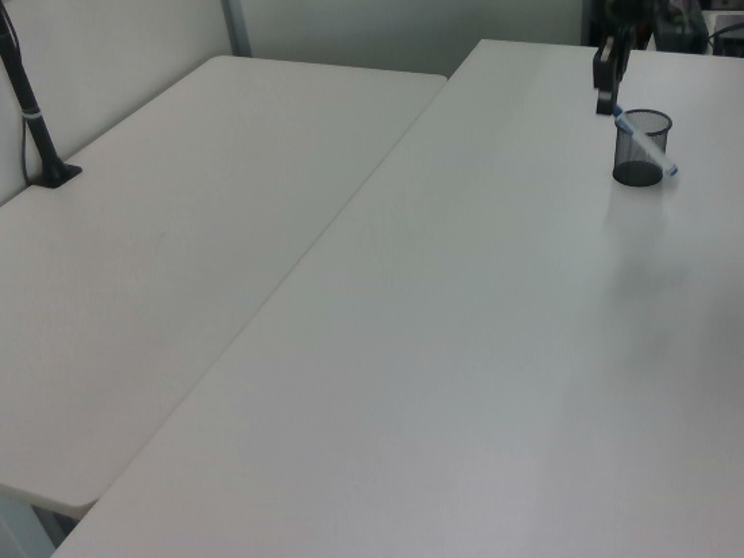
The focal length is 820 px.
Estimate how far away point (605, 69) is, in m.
1.039
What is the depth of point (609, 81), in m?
1.057
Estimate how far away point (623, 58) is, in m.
1.061
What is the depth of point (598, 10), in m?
1.030
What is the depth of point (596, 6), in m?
1.033
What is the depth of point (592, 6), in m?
1.042
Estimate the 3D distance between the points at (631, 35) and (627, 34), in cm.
0.6
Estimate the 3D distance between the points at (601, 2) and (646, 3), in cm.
5.5
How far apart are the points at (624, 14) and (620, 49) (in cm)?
5.1
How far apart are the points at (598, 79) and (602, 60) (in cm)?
4.1
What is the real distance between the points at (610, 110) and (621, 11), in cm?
14.1
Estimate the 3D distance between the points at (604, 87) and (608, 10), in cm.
9.9
